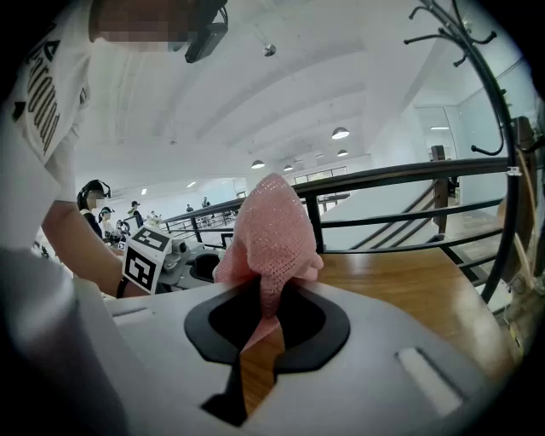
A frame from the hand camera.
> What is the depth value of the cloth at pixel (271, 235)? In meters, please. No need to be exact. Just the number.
0.1
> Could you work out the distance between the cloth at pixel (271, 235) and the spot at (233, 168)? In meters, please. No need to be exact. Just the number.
6.4
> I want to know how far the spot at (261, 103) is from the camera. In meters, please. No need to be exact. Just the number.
3.0
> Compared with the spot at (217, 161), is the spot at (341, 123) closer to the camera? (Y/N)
Y
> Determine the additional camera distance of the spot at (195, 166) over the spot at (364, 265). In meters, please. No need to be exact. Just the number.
4.2
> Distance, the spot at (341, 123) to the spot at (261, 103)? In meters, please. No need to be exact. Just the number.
3.2
